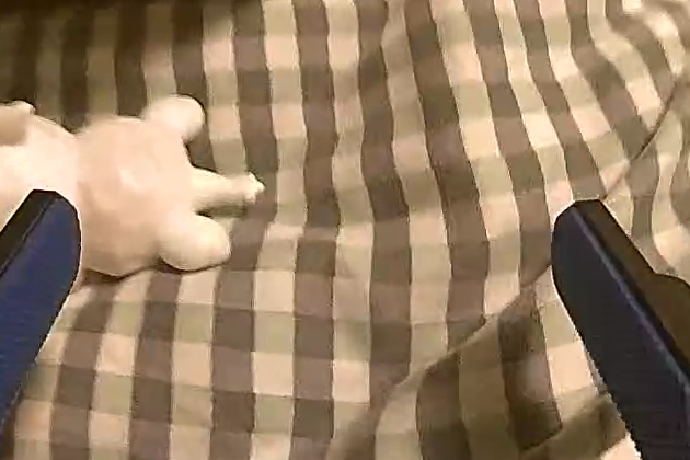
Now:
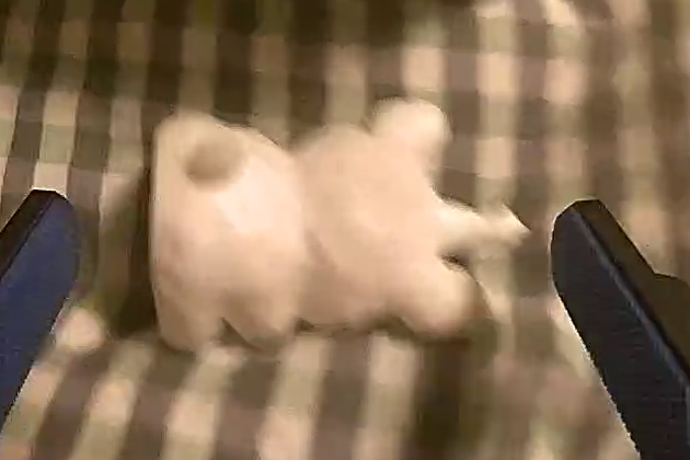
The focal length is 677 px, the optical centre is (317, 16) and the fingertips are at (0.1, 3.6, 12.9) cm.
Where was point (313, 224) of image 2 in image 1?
[86, 181]
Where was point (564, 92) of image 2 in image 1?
[343, 59]
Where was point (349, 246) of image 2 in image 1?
[115, 200]
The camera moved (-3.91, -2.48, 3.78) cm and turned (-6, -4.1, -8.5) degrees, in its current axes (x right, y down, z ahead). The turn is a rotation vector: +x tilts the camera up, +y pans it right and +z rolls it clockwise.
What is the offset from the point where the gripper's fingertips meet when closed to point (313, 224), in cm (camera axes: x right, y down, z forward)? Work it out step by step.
Match in image 1: (86, 181)
Lens distortion: too large to triangulate
Estimated depth ~ 12.6 cm
Right of the camera = (x - centre x) * depth / focal length = (313 - 317) * 12.6 / 677 = -0.1 cm
Down from the camera = (y - centre y) * depth / focal length = (224 - 16) * 12.6 / 677 = 3.9 cm
From the fingertips = (right, down, depth) - fingertips = (-0.1, 3.9, 12.6) - (0.1, 3.6, 12.9) = (-0.2, 0.3, -0.3) cm
Between the fingers? yes
